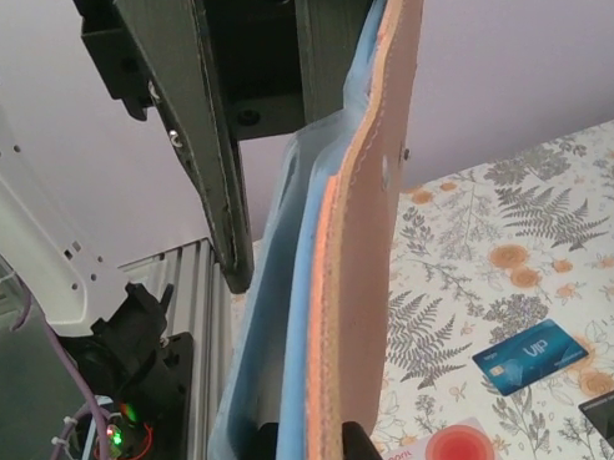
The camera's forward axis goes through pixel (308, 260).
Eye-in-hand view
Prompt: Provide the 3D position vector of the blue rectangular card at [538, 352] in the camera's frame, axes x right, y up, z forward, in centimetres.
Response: (20.7, -8.3, 48.0)

